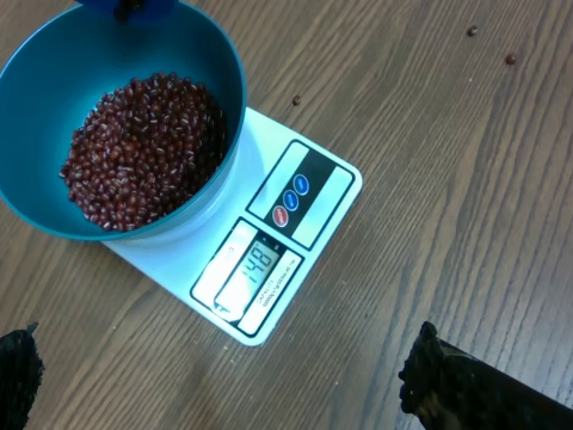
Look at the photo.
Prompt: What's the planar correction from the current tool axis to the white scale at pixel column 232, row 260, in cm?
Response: Move the gripper 0.2 cm to the right and 7.9 cm down.

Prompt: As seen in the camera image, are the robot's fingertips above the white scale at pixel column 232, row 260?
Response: No.

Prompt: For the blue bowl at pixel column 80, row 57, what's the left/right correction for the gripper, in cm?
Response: Something like 10.9 cm to the left.

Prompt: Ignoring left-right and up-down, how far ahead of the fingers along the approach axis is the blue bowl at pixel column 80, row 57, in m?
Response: The blue bowl at pixel column 80, row 57 is 0.234 m ahead.

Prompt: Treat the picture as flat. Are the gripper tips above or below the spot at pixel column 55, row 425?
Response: In the picture, the gripper tips are above the spot at pixel column 55, row 425.

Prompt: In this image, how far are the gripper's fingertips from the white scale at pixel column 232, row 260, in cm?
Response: Looks like 18.3 cm.

